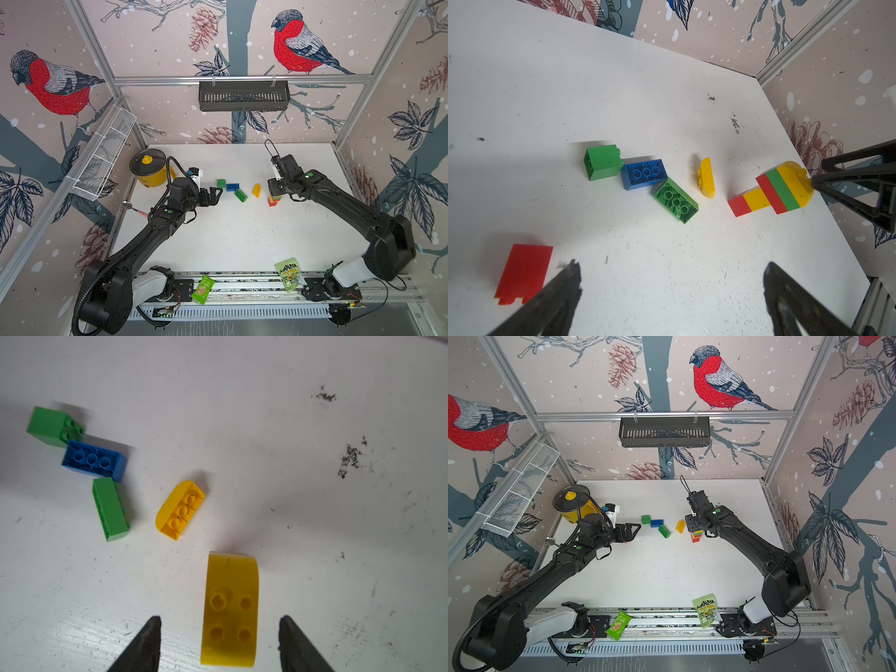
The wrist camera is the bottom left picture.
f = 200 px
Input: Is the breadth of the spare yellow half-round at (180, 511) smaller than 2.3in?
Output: Yes
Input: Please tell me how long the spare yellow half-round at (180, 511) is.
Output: 2.5in
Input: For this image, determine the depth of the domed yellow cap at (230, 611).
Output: 4.4in
